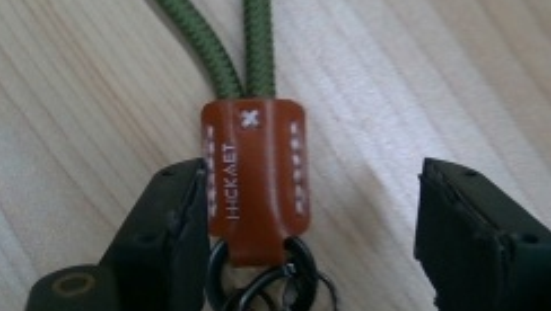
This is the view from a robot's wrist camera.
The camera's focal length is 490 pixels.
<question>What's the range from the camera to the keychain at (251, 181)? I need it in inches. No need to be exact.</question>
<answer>Around 4 in.</answer>
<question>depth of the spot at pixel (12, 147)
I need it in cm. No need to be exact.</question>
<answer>Roughly 12 cm from the viewpoint.</answer>
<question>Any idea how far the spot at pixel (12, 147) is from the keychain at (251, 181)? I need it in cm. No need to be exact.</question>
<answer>roughly 6 cm</answer>
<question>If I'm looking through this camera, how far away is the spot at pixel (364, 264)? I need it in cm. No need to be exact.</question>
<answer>The camera is 13 cm from the spot at pixel (364, 264).</answer>
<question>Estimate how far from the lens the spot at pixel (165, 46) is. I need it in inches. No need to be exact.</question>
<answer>About 5 in from the camera.</answer>
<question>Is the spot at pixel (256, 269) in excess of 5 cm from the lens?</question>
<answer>yes</answer>
